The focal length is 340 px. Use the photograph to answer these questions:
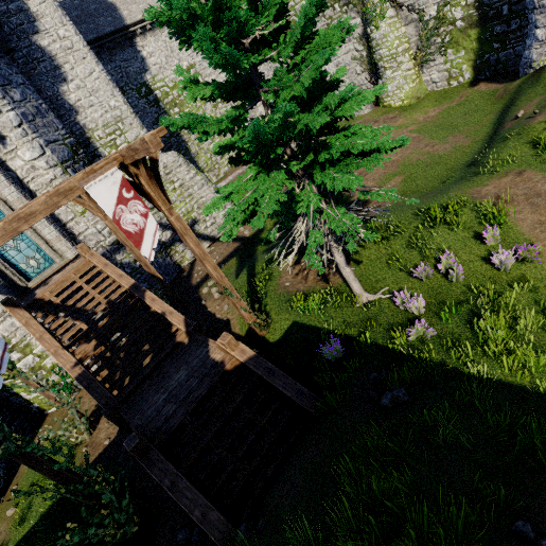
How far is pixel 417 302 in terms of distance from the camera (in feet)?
30.2

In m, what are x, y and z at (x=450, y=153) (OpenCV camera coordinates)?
(9.08, -6.12, 16.92)

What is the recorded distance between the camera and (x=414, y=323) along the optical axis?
886 cm

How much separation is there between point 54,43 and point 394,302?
67.8 feet

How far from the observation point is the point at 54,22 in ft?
57.7

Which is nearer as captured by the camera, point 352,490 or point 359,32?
point 352,490

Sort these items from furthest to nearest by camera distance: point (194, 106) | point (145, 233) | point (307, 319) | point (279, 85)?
point (194, 106)
point (307, 319)
point (145, 233)
point (279, 85)

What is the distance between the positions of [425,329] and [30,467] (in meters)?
9.22

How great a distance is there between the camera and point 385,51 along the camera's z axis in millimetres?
22711

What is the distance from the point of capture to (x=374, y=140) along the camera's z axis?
672 cm

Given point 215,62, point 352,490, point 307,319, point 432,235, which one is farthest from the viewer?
point 432,235

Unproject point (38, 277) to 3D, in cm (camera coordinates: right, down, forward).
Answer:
(-1015, 18, 1530)

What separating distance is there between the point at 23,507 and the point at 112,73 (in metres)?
27.9

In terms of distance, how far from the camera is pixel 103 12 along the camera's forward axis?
25628 mm

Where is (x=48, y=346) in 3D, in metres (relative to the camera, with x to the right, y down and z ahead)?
(-7.13, 2.33, 11.18)

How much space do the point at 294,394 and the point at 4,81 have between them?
56.7 ft

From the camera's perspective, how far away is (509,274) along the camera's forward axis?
29.6 feet

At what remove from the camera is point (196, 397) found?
841 cm

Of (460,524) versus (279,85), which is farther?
(279,85)

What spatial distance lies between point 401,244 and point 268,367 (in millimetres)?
6664

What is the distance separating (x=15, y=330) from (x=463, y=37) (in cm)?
2875

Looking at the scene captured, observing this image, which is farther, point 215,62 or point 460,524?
point 215,62

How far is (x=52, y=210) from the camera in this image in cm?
723
